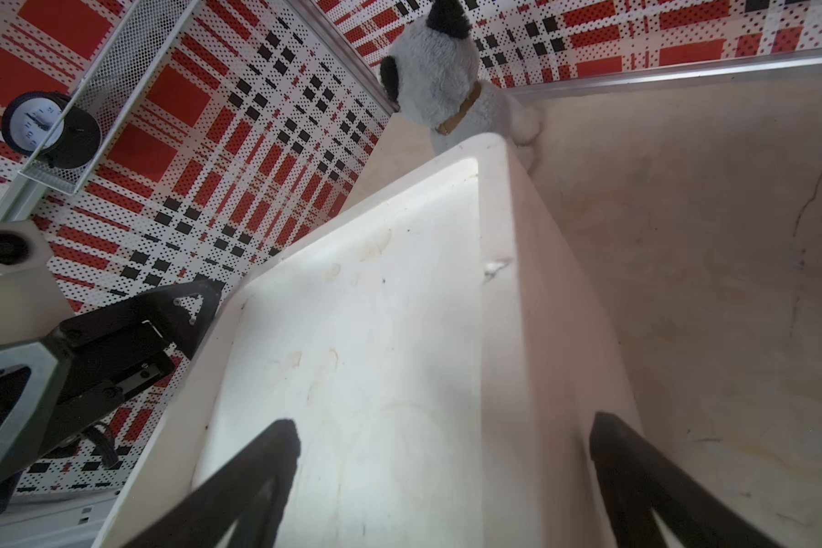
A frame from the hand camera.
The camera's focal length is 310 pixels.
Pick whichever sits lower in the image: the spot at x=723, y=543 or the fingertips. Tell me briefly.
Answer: The spot at x=723, y=543 is lower in the image.
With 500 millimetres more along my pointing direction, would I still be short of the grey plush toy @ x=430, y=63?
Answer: no
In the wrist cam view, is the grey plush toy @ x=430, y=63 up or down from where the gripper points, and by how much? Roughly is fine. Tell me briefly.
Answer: About 128 millimetres up.
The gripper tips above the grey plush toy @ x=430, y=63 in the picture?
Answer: No.
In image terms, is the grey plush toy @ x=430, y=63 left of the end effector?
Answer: yes
